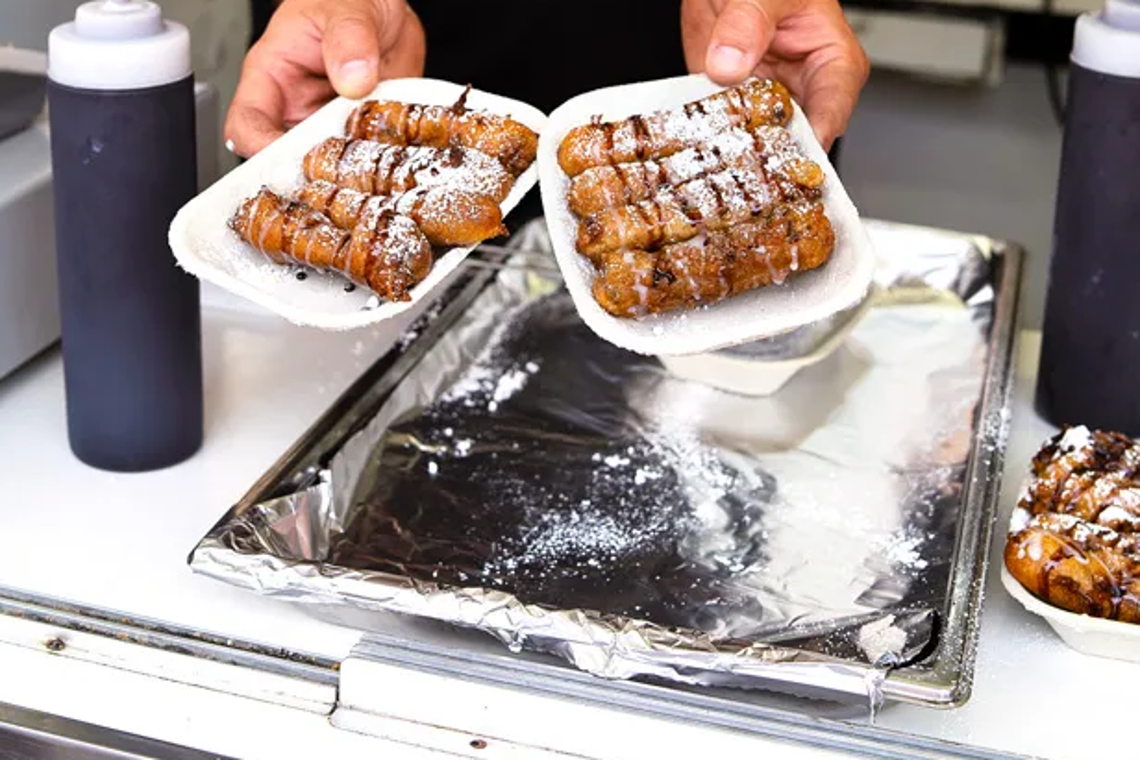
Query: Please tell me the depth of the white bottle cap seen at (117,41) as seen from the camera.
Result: The camera is 119cm from the white bottle cap seen at (117,41).
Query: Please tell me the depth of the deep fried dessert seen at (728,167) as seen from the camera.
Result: The camera is 123cm from the deep fried dessert seen at (728,167).
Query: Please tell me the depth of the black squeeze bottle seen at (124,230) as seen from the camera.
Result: The camera is 121cm from the black squeeze bottle seen at (124,230).
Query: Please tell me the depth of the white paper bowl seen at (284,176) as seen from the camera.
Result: The camera is 125cm from the white paper bowl seen at (284,176).
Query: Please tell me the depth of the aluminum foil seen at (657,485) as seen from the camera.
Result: The camera is 123cm from the aluminum foil seen at (657,485).
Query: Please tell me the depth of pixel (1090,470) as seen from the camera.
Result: The camera is 116cm from pixel (1090,470).
